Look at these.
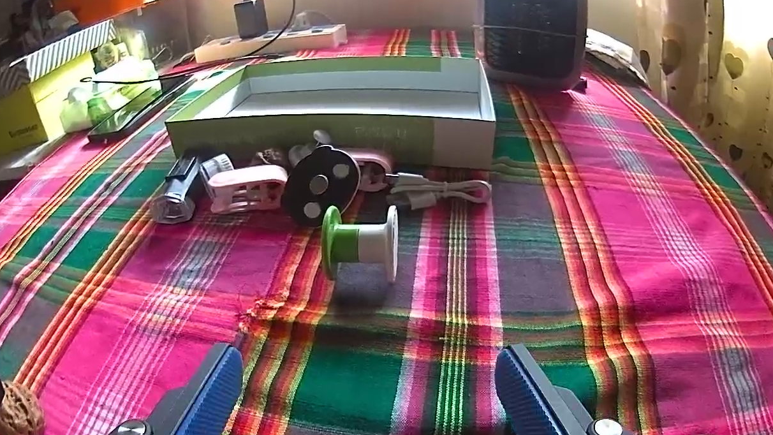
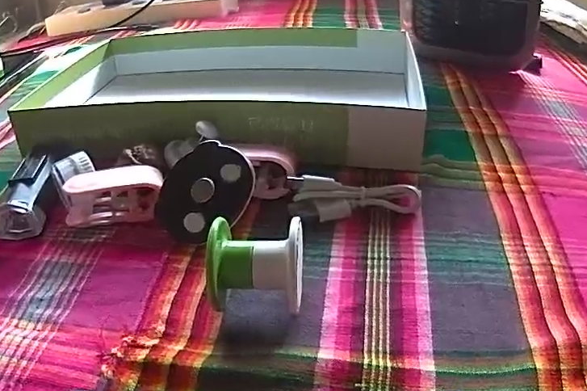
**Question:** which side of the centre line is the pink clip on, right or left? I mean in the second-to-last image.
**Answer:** left

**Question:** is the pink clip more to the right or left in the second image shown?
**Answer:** left

